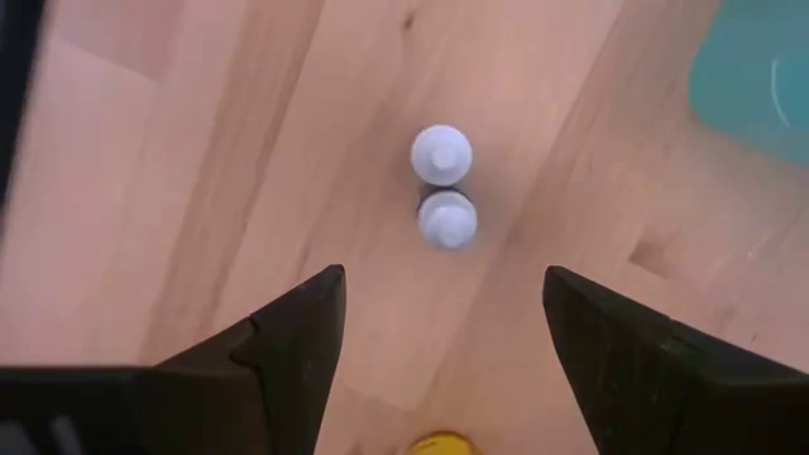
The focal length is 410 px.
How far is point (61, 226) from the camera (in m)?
0.162
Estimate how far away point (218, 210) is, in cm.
15.8
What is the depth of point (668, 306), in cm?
16.0
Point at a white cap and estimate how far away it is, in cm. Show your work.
Location: (443, 149)
Edges: (411, 155), (472, 155)
Apparent size = 472 - 411 = 61 px
True size ≈ 1.7 cm
Depth = focal length · true size / apparent size = 410 · 1.7 / 61 = 11.4 cm
